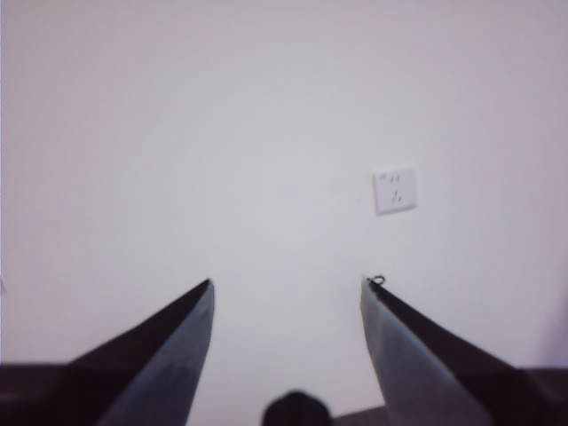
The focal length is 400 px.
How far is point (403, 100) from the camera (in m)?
0.823
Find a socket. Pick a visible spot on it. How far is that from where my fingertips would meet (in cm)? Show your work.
Where the fingertips would meet: at (290, 288), depth ≈ 13.4 cm
Socket: at (395, 190), depth ≈ 84.0 cm
Ahead = object depth - fingertip depth = 84.0 - 13.4 = 70.6 cm
Right of the fingertips ≈ 21.9 cm
Down from the fingertips ≈ -7.1 cm
Straight-line distance = sqrt(ahead^2 + right^2 + down^2) = sqrt(70.6^2 + 21.9^2 + (-7.1)^2) = 74.3 cm
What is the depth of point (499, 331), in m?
0.923
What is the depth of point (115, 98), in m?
0.758
